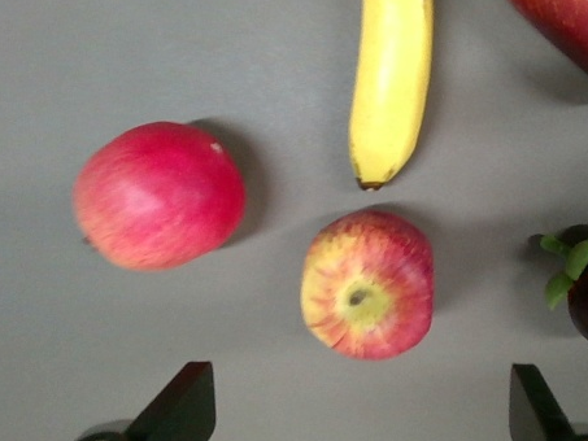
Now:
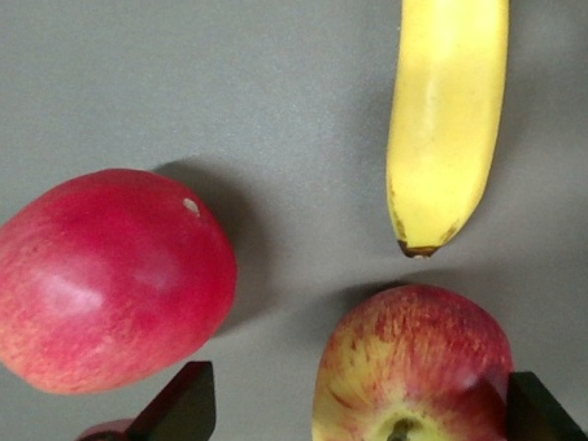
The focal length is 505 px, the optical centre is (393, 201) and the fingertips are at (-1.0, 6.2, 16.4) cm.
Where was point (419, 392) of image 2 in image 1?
[371, 267]
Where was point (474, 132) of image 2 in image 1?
[406, 106]
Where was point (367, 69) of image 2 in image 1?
[341, 60]
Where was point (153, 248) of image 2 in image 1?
[193, 173]
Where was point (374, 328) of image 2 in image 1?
[344, 230]
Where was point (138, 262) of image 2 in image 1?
[184, 181]
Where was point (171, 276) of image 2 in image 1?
[205, 191]
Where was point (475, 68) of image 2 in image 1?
[408, 64]
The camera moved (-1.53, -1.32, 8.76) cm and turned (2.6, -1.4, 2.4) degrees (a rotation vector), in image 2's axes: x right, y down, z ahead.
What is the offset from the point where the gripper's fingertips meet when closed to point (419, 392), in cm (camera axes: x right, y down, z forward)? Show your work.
Same point in image 1: (371, 267)
Lens distortion: small
Corrected for the turn = (371, 267) rotated by (-2.6, 1.4, -2.4) degrees = (387, 291)
Disparity in y = 291 − 392 = -101 px
Pixels from centre = 291 − 201 = 90 px
Depth = (focal length × move down − pixels from centre × move ahead) / disparity = (505 × (-1.32) − 90 × 8.76) / (-101) = (-666.6 − 788.4) / (-101) = -1455 / (-101) = 14.4 cm
Right of the camera = (x − centre x) × depth / focal length = (419 − 393) × 14.4 / 505 = 0.7 cm
Down from the camera = (y − centre y) × depth / focal length = (392 − 201) × 14.4 / 505 = 5.4 cm
Offset = (right, down, depth) − fingertips = (0.7, 5.4, 14.4) − (-1.0, 6.2, 16.4) = (1.7, -0.8, -2.0) cm
If I closed now, would that point be between the fingertips? yes
